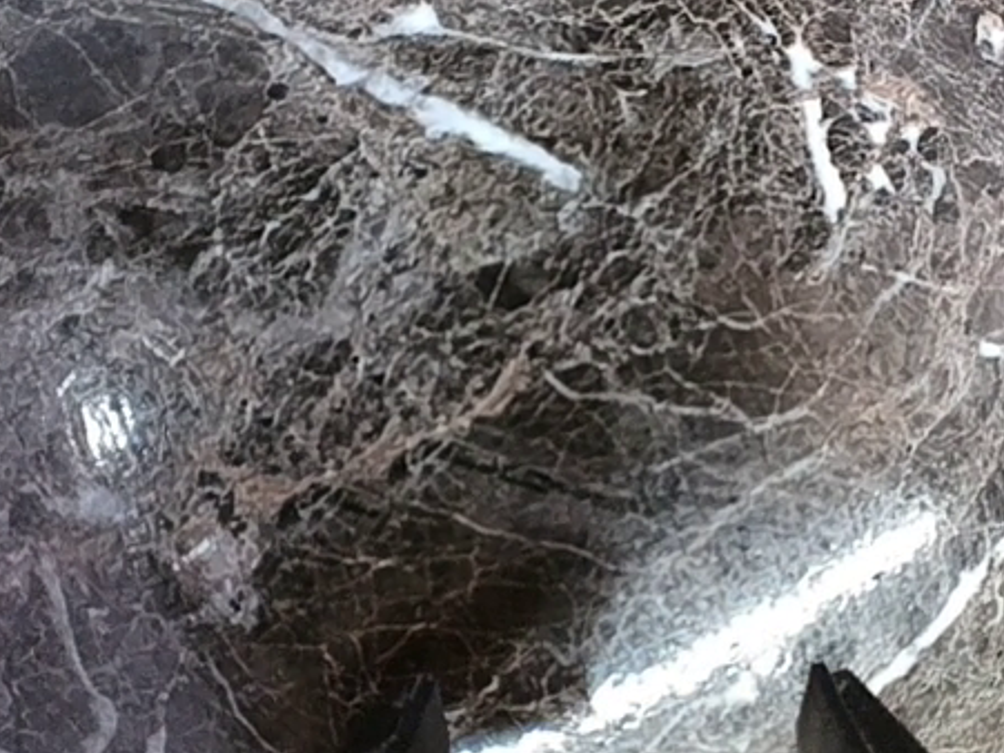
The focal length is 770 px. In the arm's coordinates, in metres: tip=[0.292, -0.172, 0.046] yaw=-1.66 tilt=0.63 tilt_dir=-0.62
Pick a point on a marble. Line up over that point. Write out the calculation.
Marble: pixel (504, 252)
Spot straight below the gripper: (556, 644)
Gap right in the image ≈ -0.009 m
Gap up in the image ≈ 0.068 m
Image right, in the arm's axes = (cos(yaw), sin(yaw)) = (cos(-1.66), sin(-1.66)) = (-0.089, -0.996)
Image up, in the arm's axes = (-sin(yaw), cos(yaw)) = (0.996, -0.089)
Move = gap right · image right + gap up · image up = -0.009 · (-0.089, -0.996) + 0.068 · (0.996, -0.089) = (0.069, 0.003) m
Target = tip + move = (0.292, -0.172) + (0.069, 0.003) = (0.361, -0.169) m
Distance to move = √(0.069² + 0.003²) = 0.069 m
Lined up to begin with (within 0.02 m)? 0.069 ≥ 0.02, so no
